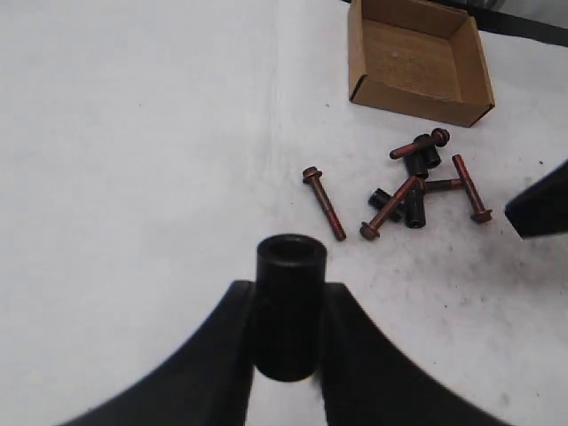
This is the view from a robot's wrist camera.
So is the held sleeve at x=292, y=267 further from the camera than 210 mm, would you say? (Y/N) N.
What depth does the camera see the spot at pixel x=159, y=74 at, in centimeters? That's 43.6 cm.
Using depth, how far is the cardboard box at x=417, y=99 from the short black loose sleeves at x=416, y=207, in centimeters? I get 12.6 cm.
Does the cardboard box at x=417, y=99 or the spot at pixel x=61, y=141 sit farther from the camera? The cardboard box at x=417, y=99 is the farther one.
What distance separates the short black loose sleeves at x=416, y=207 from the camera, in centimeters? I'd estimate 41.3 cm.
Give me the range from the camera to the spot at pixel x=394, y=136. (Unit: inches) The spot at pixel x=394, y=136 sits about 18.7 in away.
